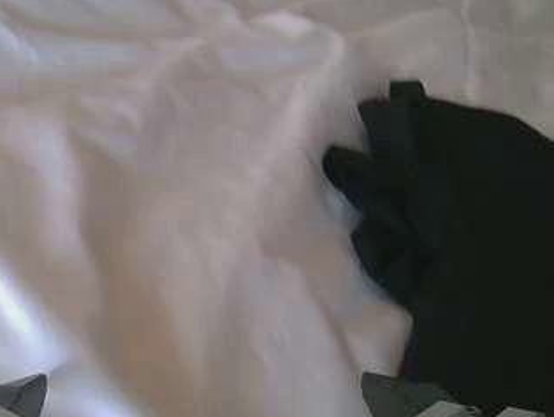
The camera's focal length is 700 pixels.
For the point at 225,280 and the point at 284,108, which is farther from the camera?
The point at 284,108.

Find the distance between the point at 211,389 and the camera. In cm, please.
25.1 cm.

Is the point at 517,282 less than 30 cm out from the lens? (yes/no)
No.

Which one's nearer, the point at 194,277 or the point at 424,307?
The point at 194,277.

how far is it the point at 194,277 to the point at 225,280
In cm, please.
1.4 cm.

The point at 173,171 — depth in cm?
34.1 cm.

